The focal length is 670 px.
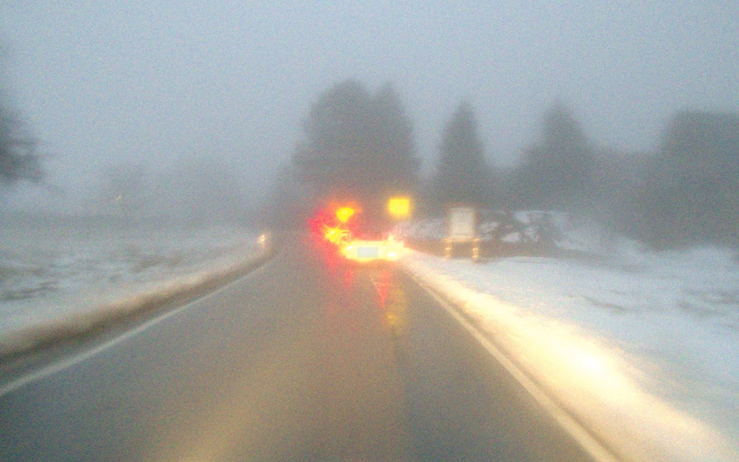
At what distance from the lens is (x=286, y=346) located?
333 inches

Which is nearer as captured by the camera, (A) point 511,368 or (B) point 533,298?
(A) point 511,368

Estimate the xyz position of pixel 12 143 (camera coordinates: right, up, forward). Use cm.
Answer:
(-906, 212, 1723)

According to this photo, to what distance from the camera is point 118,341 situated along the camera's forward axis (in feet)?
30.1

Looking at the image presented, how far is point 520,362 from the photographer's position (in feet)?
25.3

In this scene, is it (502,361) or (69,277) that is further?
(69,277)

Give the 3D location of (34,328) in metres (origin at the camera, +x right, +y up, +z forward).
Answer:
(-4.49, -1.24, 9.11)

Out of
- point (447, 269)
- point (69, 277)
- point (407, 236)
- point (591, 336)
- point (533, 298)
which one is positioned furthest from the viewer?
point (407, 236)

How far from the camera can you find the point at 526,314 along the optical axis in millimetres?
10798

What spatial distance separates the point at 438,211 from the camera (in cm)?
3442

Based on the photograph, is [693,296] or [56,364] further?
[693,296]

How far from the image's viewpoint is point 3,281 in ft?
55.7

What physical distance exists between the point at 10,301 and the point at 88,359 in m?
6.99

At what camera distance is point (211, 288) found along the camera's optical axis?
16.8 m

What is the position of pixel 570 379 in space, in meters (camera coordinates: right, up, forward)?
(2.03, -1.43, 6.74)

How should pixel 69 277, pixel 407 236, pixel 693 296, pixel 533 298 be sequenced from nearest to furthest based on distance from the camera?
pixel 533 298 < pixel 693 296 < pixel 69 277 < pixel 407 236

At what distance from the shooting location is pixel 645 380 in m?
6.03

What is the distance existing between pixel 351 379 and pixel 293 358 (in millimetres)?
1169

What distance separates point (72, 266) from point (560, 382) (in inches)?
775

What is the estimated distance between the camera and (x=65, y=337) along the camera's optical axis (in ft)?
30.9

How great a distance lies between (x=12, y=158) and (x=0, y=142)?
1.85 ft

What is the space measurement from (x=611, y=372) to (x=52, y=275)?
1637 centimetres

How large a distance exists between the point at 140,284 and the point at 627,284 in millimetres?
13757
